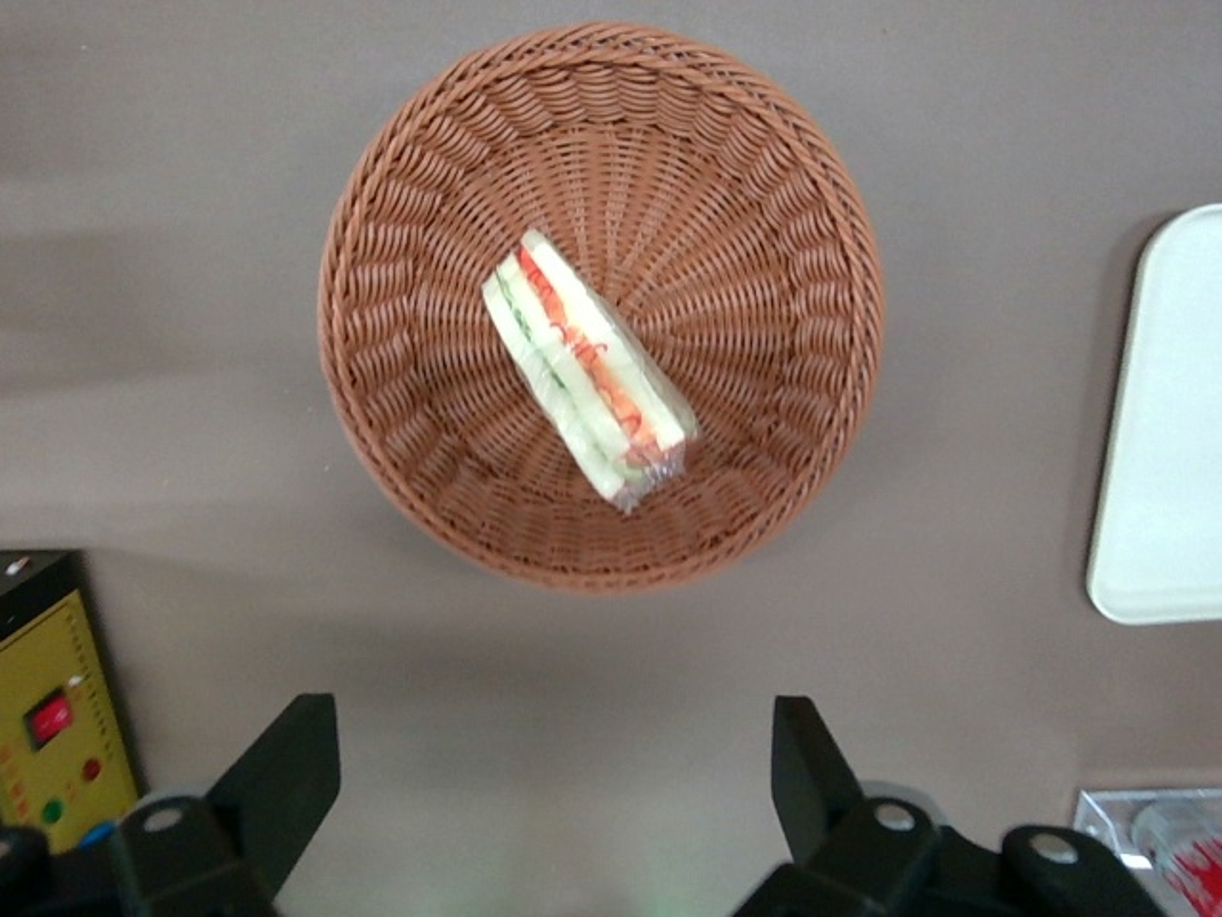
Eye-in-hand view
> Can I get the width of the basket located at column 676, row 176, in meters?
0.287
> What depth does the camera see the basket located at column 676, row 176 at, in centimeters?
39.5
